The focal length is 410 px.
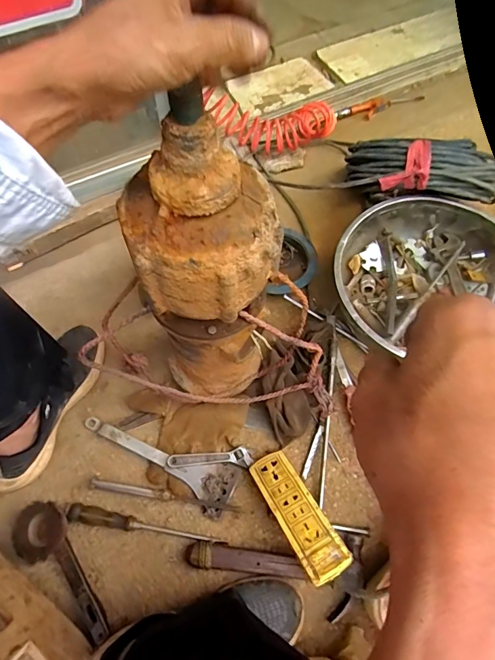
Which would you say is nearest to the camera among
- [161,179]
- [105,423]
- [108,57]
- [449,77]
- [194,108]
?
[108,57]

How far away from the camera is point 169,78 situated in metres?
0.26

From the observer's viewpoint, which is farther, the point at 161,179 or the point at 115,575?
the point at 115,575

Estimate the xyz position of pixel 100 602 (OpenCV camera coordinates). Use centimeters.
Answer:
(-20.9, 38.7, 58.6)

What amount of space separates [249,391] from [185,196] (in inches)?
16.37

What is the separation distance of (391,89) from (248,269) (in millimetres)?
1092

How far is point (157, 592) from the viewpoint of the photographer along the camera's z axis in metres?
0.60

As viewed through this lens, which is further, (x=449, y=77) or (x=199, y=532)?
(x=449, y=77)

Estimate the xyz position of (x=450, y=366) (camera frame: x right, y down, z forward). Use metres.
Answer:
(0.070, 0.013, 0.143)

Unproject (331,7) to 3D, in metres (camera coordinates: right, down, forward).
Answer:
(0.288, -1.100, 1.411)

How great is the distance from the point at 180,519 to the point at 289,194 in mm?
676

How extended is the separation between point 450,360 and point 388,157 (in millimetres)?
685

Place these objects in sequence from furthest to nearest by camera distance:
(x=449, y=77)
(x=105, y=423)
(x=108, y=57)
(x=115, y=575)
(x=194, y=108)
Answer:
(x=449, y=77)
(x=105, y=423)
(x=115, y=575)
(x=194, y=108)
(x=108, y=57)

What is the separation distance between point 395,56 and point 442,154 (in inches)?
30.84

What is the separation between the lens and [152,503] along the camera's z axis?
0.65 meters

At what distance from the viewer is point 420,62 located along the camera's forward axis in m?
1.24

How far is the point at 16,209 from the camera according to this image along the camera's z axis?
288 millimetres

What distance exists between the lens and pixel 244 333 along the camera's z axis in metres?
0.52

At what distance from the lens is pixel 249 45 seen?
0.27 meters

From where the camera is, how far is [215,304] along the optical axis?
42.6 cm

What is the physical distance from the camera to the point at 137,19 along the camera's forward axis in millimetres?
240

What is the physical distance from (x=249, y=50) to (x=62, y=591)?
2.290ft

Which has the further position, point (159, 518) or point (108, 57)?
point (159, 518)
